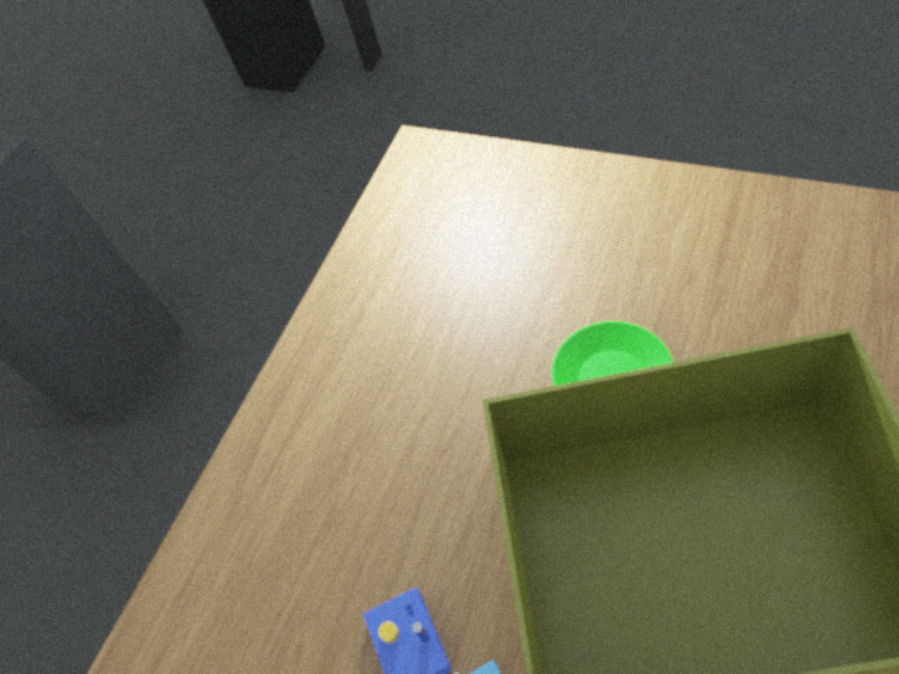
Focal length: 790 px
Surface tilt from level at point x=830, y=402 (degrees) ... 90
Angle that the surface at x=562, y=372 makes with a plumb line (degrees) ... 57
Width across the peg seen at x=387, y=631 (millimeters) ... 20
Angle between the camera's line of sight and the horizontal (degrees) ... 54
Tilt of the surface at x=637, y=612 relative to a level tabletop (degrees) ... 0
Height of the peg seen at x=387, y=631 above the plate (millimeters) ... 12
